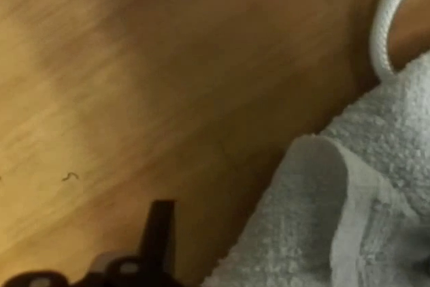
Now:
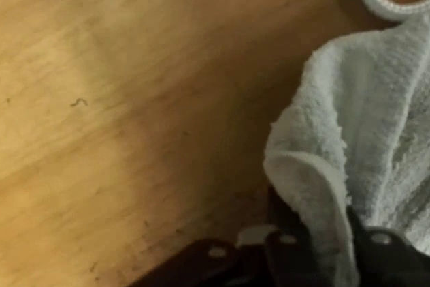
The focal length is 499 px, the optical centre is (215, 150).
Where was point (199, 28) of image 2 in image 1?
[185, 99]
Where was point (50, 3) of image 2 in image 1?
[37, 83]
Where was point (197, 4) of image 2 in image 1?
[181, 76]
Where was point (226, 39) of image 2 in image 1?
[212, 108]
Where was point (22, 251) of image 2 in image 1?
out of view
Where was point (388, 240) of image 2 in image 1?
on the gripper
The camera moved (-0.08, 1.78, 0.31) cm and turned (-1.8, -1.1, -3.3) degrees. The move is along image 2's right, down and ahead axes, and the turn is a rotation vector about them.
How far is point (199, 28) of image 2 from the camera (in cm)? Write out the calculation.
Match in image 1: (185, 99)
Lens distortion: small
Without the rotation = (185, 99) rotated by (1.8, 1.1, 3.3) degrees = (198, 82)
Parallax in y = 82 − 28 = 54 px
Pixels from centre = 82 − 150 = -68 px
Depth = (focal length × move down − pixels from centre × move ahead) / parallax = (499 × 1.78 − (-68) × 0.31) / 54 = (888.22 − (-21.08)) / 54 = 909.3 / 54 = 16.8 cm
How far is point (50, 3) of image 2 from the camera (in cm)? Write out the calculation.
Match in image 1: (37, 83)
Lens distortion: small
Without the rotation = (37, 83) rotated by (1.8, 1.1, 3.3) degrees = (51, 58)
Parallax in y = 58 − 3 = 55 px
Pixels from centre = 58 − 150 = -92 px
Depth = (focal length × move down − pixels from centre × move ahead) / parallax = (499 × 1.78 − (-92) × 0.31) / 55 = (888.22 − (-28.52)) / 55 = 916.74 / 55 = 16.7 cm
